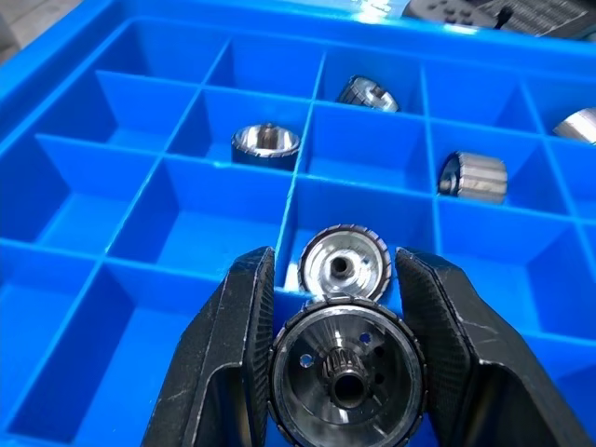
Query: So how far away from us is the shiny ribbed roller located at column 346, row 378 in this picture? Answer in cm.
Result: 7.4 cm
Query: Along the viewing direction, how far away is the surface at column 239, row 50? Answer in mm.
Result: 200 mm
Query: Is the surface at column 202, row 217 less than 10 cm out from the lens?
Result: No
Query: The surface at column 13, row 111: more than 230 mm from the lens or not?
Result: No
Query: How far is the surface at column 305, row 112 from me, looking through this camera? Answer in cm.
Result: 17.5 cm
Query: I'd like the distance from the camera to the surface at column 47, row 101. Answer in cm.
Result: 15.3 cm
